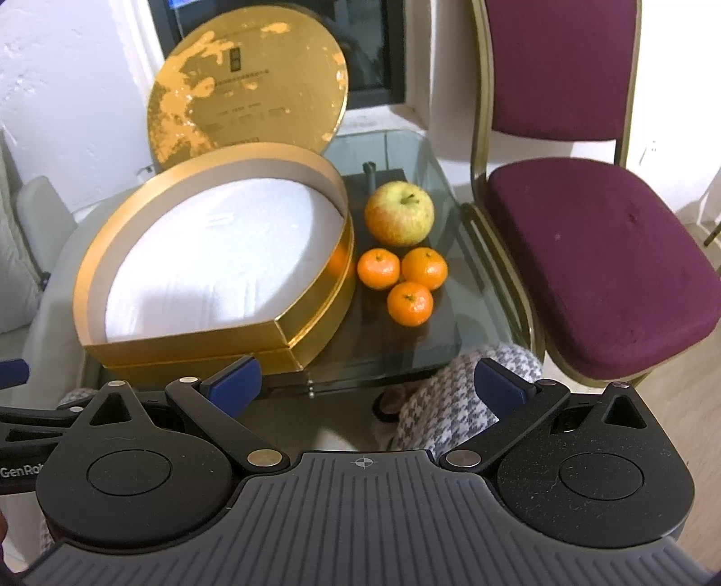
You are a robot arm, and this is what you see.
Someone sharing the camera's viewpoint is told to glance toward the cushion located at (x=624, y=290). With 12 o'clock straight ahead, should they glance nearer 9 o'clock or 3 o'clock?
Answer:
3 o'clock
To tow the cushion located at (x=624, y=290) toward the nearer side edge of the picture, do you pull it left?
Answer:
no
